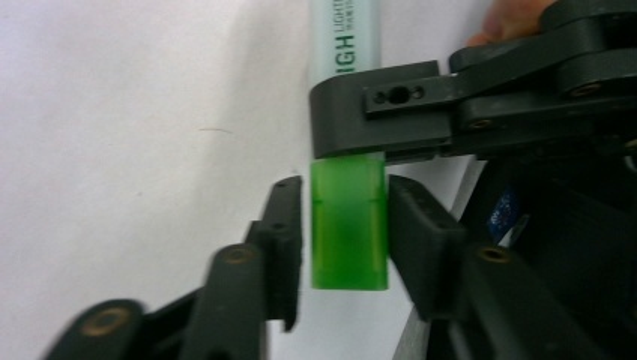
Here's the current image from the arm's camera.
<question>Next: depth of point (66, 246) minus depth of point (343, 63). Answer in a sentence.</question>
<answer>Taking point (343, 63) as the reference, point (66, 246) is farther away by 1.9 in.</answer>
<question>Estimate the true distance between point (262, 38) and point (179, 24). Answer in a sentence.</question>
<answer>The actual distance between point (262, 38) and point (179, 24) is close to 1.5 in.</answer>
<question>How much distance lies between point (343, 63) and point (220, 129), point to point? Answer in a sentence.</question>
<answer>The distance of point (343, 63) from point (220, 129) is about 3.3 in.</answer>
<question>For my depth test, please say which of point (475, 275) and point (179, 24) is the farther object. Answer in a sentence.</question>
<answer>Of the pair point (475, 275) and point (179, 24), the one farther out is point (179, 24).</answer>
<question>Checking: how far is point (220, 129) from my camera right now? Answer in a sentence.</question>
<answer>The z-distance from the camera to point (220, 129) is 6.0 in.</answer>
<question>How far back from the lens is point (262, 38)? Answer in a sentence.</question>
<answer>Point (262, 38) lies at roughly 6.2 in from the camera.</answer>
